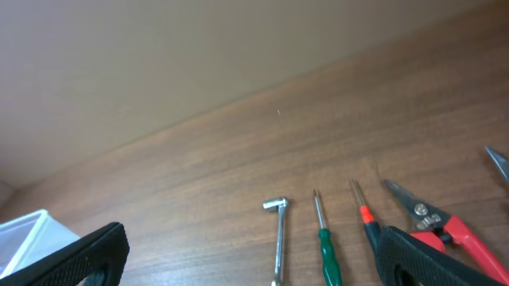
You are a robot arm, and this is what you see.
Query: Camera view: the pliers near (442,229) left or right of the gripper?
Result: right
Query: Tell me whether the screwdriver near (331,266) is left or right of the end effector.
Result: right
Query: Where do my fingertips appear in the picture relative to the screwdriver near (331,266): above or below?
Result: above
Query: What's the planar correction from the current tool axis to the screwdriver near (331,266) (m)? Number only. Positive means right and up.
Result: [0.08, -0.16]
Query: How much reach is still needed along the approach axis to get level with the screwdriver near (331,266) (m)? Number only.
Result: 0.12
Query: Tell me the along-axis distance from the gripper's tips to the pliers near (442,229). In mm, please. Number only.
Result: 129
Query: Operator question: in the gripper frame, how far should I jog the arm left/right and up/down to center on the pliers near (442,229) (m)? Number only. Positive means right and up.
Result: [0.19, -0.12]
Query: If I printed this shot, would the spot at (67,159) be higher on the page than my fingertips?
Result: yes
